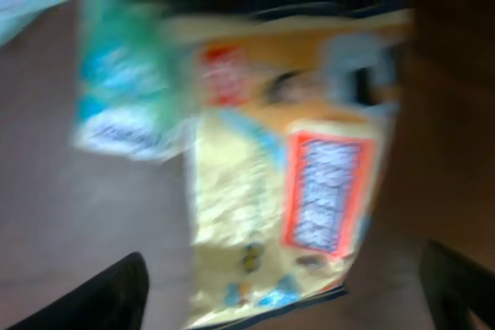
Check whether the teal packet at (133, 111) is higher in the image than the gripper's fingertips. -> yes
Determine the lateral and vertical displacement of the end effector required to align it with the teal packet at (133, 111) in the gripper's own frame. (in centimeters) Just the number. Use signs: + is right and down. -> [-6.6, -3.6]
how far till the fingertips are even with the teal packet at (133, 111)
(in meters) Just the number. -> 0.063
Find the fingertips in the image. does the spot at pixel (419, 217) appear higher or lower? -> higher
